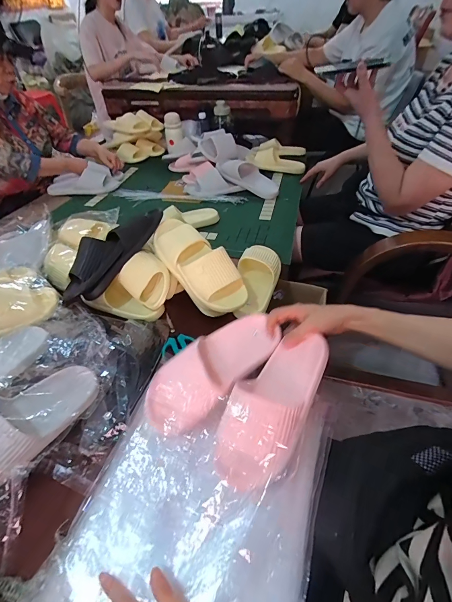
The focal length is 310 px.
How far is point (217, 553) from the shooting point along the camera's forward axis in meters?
0.408

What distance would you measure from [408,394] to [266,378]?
0.942 meters

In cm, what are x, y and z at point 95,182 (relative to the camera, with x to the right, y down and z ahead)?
(-56.0, -50.8, 132.7)

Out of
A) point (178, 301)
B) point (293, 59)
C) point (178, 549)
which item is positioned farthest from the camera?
point (293, 59)

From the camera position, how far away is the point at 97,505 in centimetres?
45.6

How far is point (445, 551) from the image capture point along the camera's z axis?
0.278 metres

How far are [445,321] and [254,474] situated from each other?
1.121ft

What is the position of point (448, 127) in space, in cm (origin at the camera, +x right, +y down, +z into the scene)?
(50.7, -39.6, 70.6)

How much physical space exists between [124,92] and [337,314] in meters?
1.774

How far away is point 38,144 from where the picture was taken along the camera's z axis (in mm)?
1429

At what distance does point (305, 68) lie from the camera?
5.395 feet

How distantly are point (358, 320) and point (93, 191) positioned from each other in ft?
4.042

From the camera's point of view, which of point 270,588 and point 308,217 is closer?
point 270,588

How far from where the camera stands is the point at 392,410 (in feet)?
3.712

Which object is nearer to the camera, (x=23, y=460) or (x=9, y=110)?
(x=23, y=460)

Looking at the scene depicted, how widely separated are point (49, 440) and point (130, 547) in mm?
191

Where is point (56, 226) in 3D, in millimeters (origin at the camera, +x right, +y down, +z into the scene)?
(-532, -233, 976)

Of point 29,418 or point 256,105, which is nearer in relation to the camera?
point 29,418

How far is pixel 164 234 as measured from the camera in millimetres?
766

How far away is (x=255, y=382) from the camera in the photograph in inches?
19.15

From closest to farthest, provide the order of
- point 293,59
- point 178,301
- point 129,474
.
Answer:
point 129,474
point 178,301
point 293,59

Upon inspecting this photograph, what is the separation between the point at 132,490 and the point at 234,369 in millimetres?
235

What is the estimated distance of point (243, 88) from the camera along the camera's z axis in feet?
4.964
